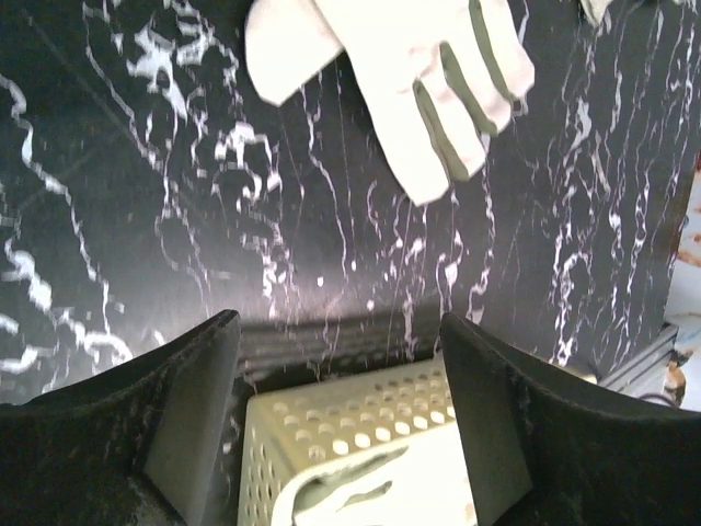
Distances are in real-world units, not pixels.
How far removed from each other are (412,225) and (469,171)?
0.055 m

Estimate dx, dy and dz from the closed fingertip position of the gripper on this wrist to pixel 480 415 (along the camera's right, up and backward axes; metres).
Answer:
(0.035, -0.019, 0.042)

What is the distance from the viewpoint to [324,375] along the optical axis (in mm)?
309

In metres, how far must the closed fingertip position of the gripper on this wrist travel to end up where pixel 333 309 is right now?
0.147

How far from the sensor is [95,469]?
0.064 metres

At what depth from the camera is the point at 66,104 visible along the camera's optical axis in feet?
0.605

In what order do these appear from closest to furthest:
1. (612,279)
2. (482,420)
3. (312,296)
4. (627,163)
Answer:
(482,420), (312,296), (627,163), (612,279)

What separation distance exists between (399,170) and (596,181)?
10.19 inches

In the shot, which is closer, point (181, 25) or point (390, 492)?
point (181, 25)

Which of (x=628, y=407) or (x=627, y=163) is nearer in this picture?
(x=628, y=407)

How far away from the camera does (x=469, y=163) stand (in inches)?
11.93

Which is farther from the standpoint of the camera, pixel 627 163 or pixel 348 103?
pixel 627 163

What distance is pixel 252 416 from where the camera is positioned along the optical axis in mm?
270

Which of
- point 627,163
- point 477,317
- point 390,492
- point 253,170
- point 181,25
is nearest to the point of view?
point 181,25

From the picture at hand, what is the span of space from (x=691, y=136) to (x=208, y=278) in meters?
0.576

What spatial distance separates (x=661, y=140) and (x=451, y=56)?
342 millimetres

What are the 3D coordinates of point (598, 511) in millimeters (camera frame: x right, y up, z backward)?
(38, -36, -62)

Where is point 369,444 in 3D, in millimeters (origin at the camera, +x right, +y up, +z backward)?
(15, -99, -239)

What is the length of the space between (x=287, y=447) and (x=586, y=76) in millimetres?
380

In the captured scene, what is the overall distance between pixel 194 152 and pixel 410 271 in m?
0.176

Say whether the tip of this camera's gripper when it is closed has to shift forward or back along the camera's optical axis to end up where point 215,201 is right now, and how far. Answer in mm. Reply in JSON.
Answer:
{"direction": "forward", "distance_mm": 82}

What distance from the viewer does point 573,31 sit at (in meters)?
0.340

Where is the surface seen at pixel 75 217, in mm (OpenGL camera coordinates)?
(-125, 23, -198)

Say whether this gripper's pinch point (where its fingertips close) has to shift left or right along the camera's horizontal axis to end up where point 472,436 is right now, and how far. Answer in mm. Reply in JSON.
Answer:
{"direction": "right", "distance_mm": 36}

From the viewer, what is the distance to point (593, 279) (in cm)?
47.9

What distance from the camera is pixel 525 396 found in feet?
0.266

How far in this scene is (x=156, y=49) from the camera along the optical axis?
196 mm
